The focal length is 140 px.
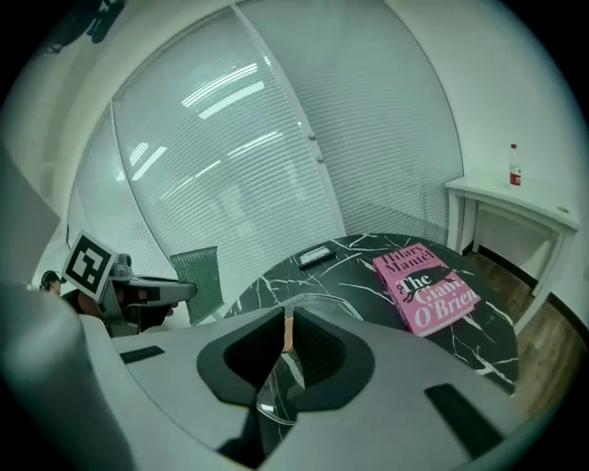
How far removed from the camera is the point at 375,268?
0.36 meters

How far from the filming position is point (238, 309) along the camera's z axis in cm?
44.4

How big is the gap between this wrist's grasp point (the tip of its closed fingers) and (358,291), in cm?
30.6

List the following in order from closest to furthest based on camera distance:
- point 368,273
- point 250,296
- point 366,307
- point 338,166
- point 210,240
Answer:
point 366,307
point 368,273
point 250,296
point 338,166
point 210,240

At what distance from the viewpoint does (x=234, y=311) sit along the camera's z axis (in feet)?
1.44

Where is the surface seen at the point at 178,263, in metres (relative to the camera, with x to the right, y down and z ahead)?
(-0.184, 0.045, 0.179)

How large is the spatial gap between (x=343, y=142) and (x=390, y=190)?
1.146ft

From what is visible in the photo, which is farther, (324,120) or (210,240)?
(210,240)

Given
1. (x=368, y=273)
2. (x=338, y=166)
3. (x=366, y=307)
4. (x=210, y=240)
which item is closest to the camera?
(x=366, y=307)

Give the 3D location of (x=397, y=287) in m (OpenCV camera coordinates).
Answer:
(0.230, 0.118, 0.261)

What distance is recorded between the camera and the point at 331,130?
52.5 centimetres

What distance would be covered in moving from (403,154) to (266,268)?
0.96m

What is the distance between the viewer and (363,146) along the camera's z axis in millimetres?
552

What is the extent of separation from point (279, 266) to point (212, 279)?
39.9 cm

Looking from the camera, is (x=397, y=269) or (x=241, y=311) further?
(x=241, y=311)

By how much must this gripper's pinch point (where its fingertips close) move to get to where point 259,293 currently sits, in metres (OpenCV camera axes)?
(-0.126, 0.166, 0.382)

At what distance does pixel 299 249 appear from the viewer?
2.328 feet

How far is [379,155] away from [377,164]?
0.144 feet

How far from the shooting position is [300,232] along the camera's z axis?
2.229 ft

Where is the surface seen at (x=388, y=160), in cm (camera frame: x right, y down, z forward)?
(47.5, -37.8, 57.4)

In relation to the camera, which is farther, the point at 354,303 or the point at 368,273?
the point at 368,273

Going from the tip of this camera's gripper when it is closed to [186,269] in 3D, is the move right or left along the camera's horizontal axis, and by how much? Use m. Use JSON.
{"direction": "left", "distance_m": 0.169}

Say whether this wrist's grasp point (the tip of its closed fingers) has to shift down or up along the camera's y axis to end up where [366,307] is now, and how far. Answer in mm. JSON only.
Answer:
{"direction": "down", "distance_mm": 118}

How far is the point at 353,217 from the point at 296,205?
11.69 inches

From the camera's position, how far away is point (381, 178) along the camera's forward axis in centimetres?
60.4

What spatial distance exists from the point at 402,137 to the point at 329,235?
0.66 meters

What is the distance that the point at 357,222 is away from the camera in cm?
68.1
